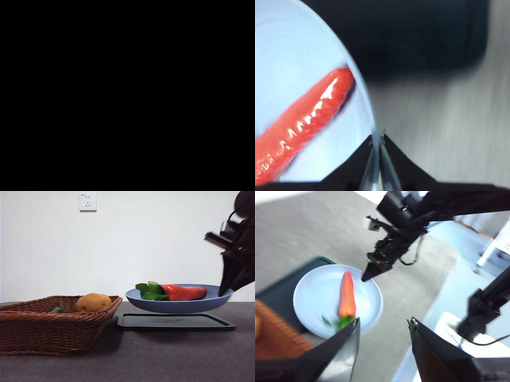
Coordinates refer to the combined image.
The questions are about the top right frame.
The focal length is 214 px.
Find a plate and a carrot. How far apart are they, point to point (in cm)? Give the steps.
Plate: at (269, 57), depth: about 17.5 cm
Carrot: at (292, 133), depth: about 16.3 cm
Gap in the image plane: about 6.4 cm
Depth gap = 17.5 - 16.3 = 1.2 cm
Straight-line distance = sqrt(gap in the image plane^2 + depth gap^2) = sqrt(6.4^2 + 1.2^2) = 6.5 cm
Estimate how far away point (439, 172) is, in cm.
20.4
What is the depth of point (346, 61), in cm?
15.0
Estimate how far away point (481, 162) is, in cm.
18.8
